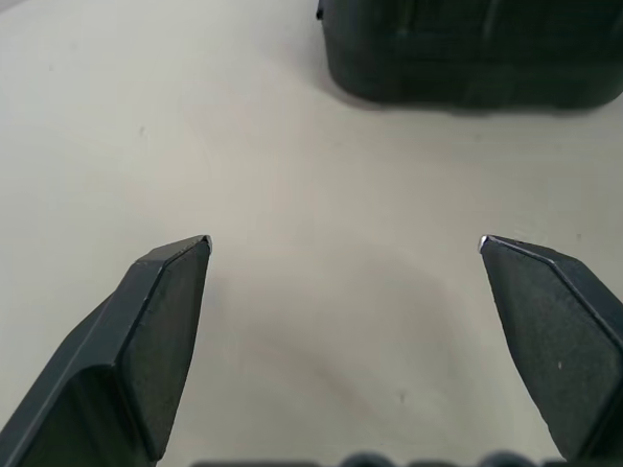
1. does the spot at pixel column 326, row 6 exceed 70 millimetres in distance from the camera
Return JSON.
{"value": true}
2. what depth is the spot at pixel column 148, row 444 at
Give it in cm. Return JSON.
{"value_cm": 6.7}
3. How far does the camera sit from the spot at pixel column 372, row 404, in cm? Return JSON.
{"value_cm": 10.3}
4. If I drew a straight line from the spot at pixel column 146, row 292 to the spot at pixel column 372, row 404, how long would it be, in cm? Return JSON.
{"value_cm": 6.4}
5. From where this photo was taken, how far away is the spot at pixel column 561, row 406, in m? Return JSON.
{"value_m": 0.070}
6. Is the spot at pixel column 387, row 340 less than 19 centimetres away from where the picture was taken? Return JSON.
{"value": true}
